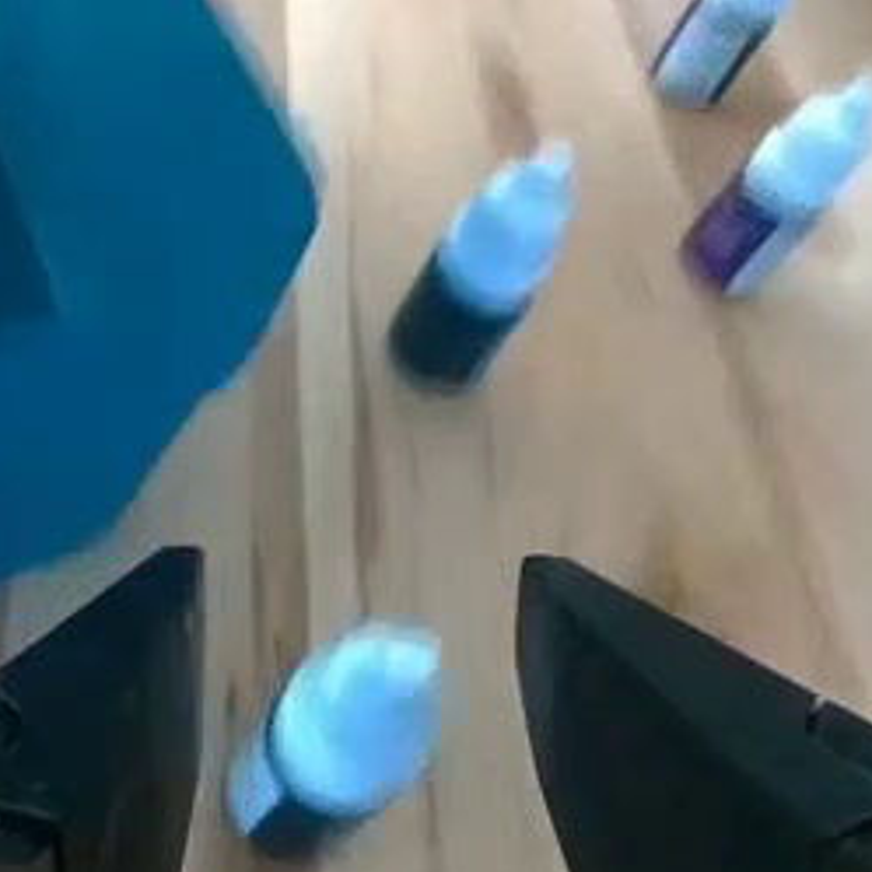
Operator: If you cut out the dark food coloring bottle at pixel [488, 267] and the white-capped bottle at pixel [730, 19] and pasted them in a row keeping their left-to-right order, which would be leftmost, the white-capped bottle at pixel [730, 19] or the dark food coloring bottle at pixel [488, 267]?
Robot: The dark food coloring bottle
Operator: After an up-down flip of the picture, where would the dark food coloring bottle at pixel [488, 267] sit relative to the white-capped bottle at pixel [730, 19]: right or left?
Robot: Left
